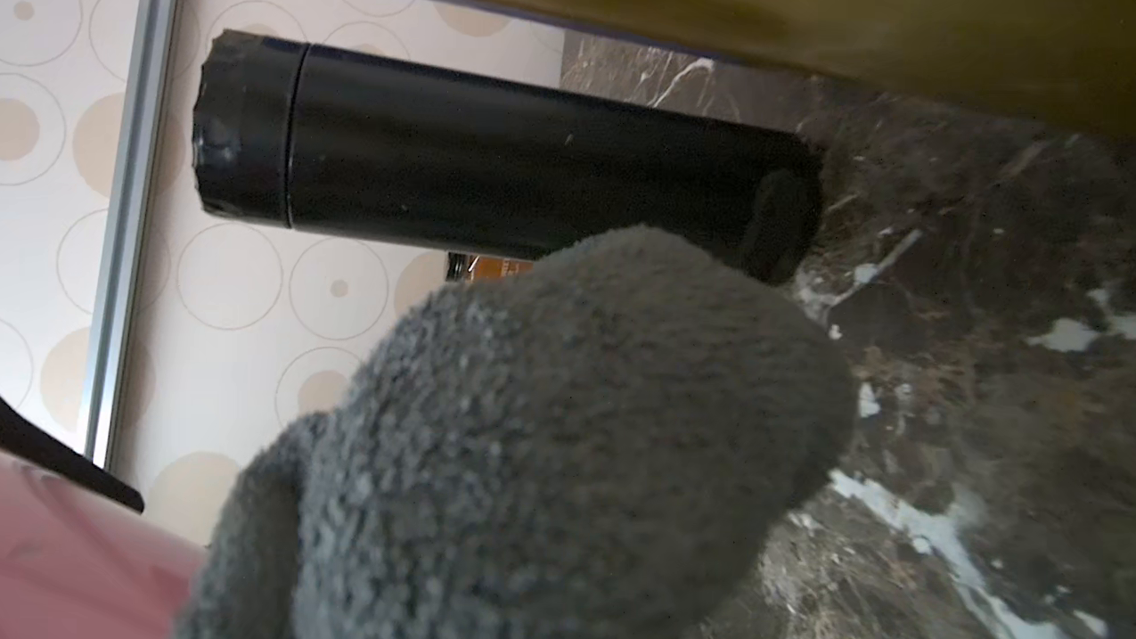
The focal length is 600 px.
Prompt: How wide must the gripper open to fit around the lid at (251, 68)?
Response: 29 mm

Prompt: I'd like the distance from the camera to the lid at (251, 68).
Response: 192 mm

